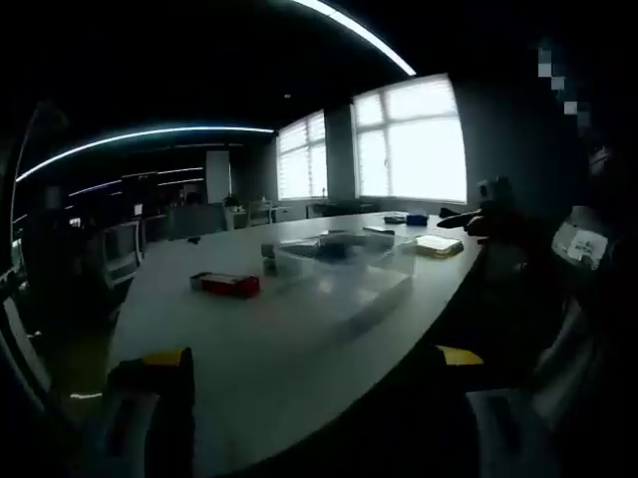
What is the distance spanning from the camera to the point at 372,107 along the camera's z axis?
2574 millimetres

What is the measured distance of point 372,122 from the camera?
2663 mm

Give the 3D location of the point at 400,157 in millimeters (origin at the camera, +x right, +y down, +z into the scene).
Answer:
(1134, -1291, 2492)

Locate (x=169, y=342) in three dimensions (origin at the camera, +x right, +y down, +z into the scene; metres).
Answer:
(-0.186, 0.113, 0.203)

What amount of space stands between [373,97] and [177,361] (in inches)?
140.57

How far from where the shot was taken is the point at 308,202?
4.219 m

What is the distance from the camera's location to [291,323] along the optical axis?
263 mm

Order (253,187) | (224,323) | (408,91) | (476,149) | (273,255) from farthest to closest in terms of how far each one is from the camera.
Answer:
(253,187) > (408,91) > (476,149) > (273,255) > (224,323)

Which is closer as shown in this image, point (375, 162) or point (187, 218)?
point (187, 218)

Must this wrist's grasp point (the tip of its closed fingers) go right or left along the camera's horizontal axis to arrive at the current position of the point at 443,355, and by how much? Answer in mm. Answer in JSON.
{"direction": "right", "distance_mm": 66}

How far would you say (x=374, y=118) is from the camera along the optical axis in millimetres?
2607

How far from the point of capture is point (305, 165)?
13.385ft

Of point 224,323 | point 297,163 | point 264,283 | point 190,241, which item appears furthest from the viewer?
point 297,163

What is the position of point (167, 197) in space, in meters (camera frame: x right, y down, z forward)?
(-3.943, -1.474, 4.459)

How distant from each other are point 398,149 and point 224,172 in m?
4.996

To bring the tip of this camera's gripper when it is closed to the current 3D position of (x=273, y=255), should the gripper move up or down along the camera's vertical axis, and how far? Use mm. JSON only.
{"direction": "up", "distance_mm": 45}

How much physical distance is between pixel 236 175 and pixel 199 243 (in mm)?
5919

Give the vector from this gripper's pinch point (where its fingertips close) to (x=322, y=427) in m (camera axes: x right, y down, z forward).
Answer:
(0.007, 0.077, -0.009)

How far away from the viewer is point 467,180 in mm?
1831

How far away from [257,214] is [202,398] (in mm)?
3697

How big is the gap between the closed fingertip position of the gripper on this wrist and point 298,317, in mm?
159

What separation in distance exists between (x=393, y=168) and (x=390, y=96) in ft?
3.775

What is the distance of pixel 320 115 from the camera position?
11.310 feet

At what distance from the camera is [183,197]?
4770 mm

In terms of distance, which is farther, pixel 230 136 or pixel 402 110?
pixel 230 136

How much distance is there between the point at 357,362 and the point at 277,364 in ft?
0.259

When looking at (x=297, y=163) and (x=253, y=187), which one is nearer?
(x=297, y=163)
